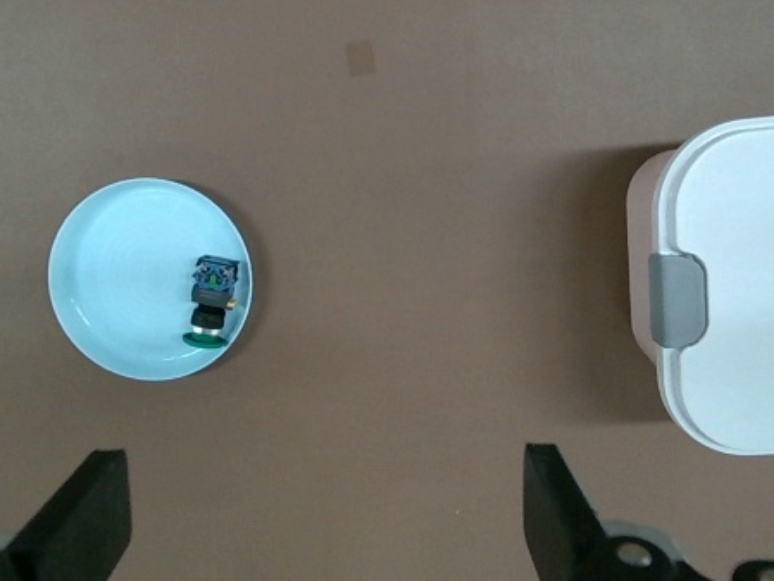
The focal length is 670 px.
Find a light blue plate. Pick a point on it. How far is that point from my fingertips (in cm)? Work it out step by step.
Where the fingertips would meet: at (330, 458), depth: about 16.4 cm
Light blue plate: at (131, 242), depth: about 61.0 cm
Forward = object depth - fingertip depth = 61.0 - 16.4 = 44.6 cm
Right of the fingertips: about -21.0 cm
Down from the fingertips: about -2.9 cm
Total distance = sqrt(forward^2 + right^2 + down^2) = sqrt(44.6^2 + (-21.0)^2 + (-2.9)^2) = 49.4 cm
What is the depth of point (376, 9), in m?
0.590
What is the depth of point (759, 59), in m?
0.589
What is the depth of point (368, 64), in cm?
59.5
